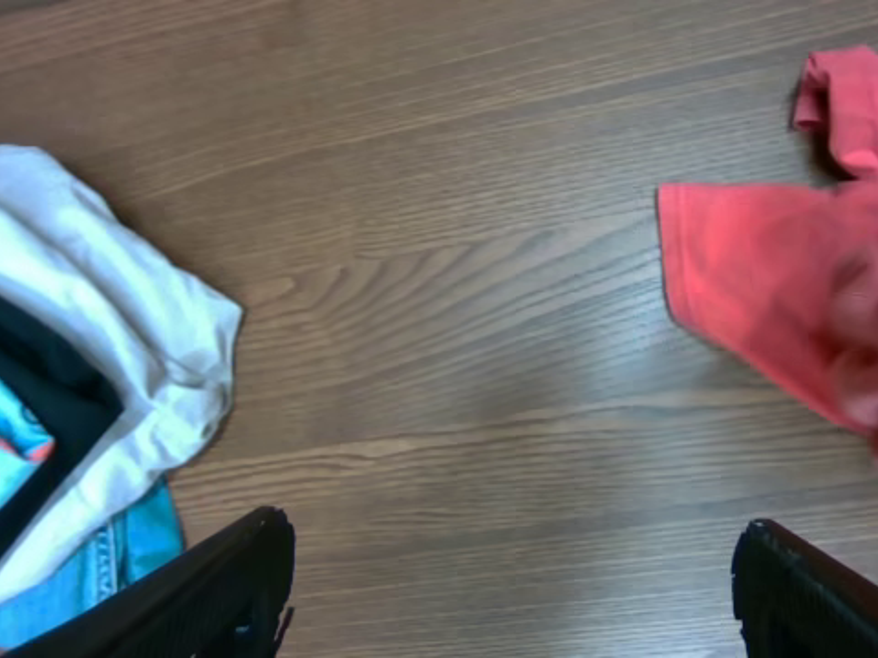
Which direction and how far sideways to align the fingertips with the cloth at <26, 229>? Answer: Left: 29.6 cm.
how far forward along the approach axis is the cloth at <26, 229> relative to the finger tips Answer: 27.3 cm.
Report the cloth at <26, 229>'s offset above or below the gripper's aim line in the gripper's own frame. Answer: Down: 2.9 cm.
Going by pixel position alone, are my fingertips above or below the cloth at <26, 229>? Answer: Below.
